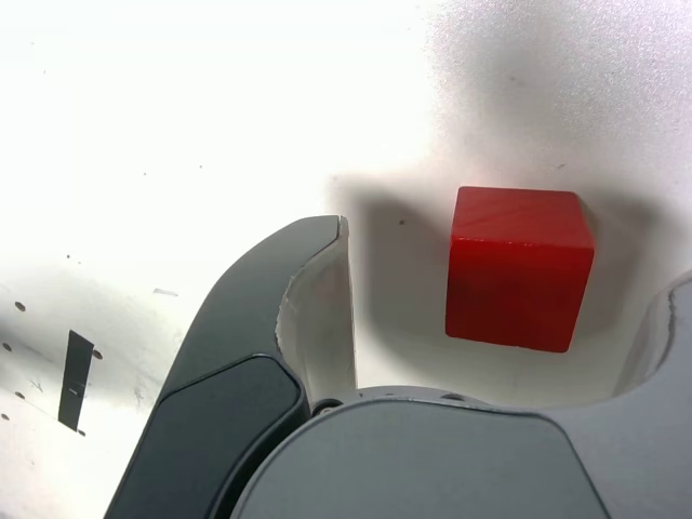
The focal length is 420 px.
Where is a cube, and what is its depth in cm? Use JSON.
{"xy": [519, 267], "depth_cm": 12.5}
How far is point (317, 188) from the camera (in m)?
0.179
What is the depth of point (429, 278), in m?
0.185
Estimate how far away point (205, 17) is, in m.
0.155
